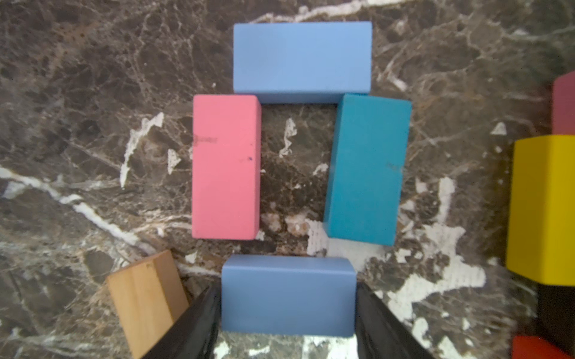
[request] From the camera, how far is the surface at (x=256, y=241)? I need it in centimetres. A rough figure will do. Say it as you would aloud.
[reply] eleven centimetres
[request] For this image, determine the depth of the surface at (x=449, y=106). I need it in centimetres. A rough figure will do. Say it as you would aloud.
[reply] ten centimetres
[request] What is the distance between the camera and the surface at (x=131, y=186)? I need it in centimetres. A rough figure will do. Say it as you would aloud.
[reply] eleven centimetres
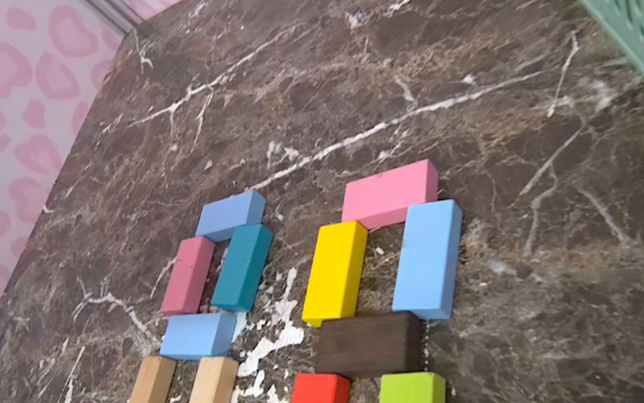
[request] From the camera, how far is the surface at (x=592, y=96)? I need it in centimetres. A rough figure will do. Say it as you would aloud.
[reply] twenty-seven centimetres
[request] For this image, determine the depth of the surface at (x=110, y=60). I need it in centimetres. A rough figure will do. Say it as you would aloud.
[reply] eighty-seven centimetres
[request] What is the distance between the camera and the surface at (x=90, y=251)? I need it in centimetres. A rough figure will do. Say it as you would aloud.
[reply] fifty-seven centimetres
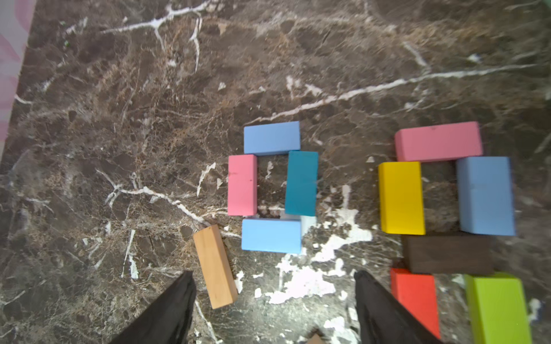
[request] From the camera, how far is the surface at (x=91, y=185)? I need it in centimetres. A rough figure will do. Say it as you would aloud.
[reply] twenty-six centimetres
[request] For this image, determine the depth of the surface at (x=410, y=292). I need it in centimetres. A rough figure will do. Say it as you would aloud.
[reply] sixteen centimetres
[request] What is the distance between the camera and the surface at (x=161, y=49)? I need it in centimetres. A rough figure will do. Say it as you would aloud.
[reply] twenty-seven centimetres
